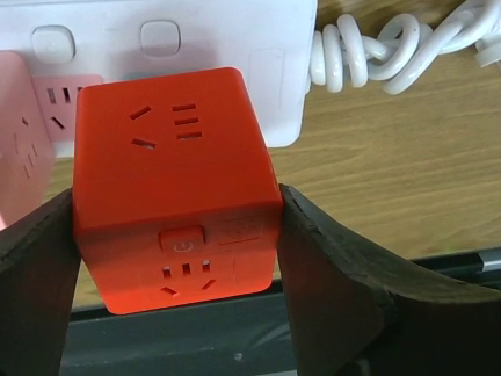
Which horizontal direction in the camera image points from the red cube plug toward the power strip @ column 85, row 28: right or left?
left
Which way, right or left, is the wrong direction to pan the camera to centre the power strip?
right
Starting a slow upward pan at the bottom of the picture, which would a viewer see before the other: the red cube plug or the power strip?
the red cube plug
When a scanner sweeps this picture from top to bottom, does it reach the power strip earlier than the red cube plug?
yes
